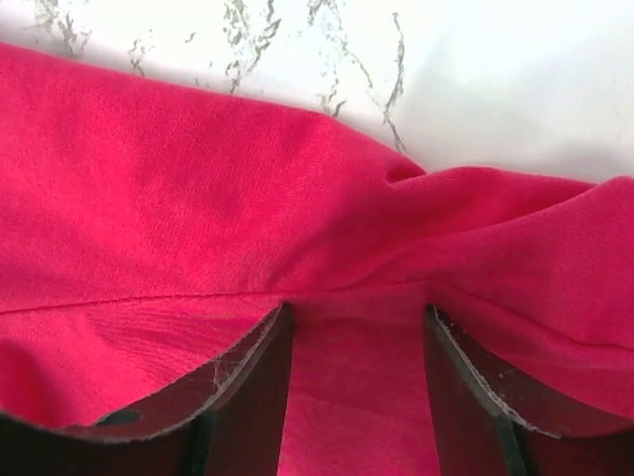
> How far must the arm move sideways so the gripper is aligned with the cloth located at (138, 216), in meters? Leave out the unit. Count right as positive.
-0.060
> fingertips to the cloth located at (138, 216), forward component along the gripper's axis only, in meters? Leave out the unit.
0.017
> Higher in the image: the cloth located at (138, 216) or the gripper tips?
the cloth located at (138, 216)
